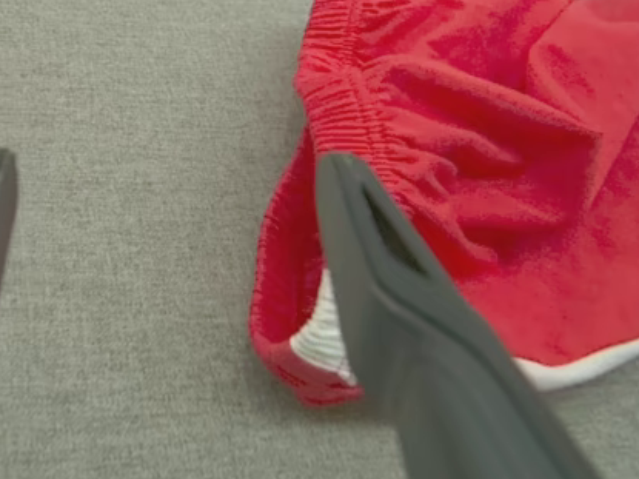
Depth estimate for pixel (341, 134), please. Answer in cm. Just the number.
19
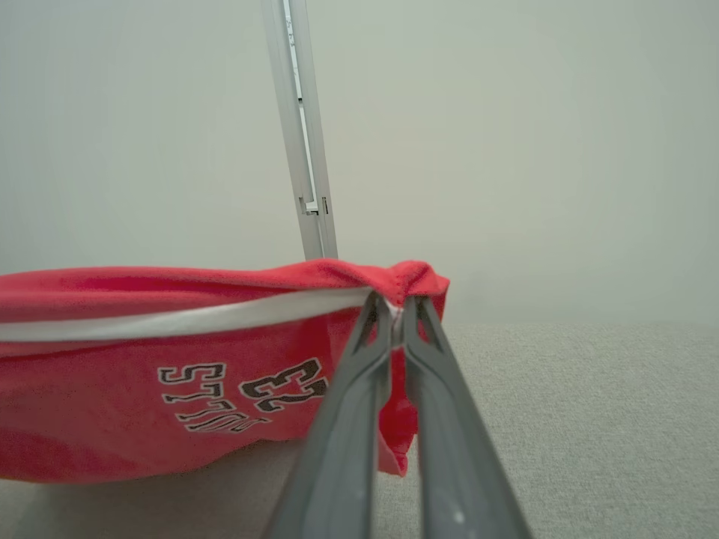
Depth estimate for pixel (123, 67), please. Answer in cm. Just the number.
75
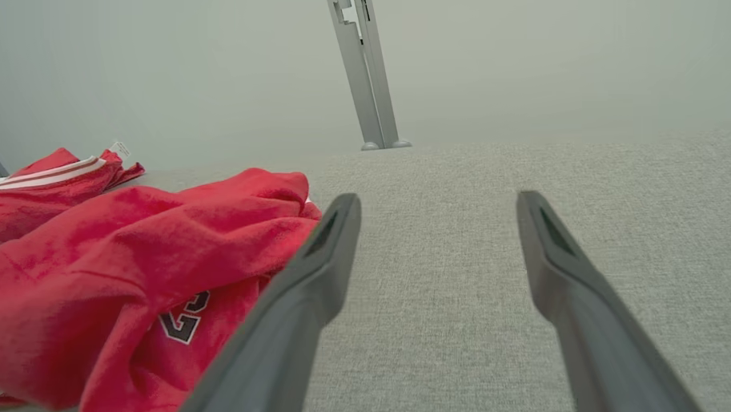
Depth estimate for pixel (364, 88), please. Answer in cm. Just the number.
74
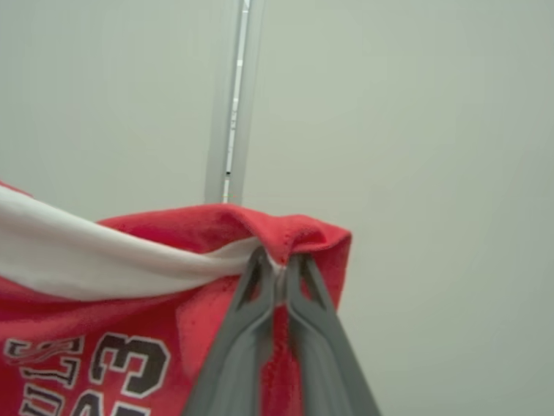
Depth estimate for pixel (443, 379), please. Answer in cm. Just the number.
65
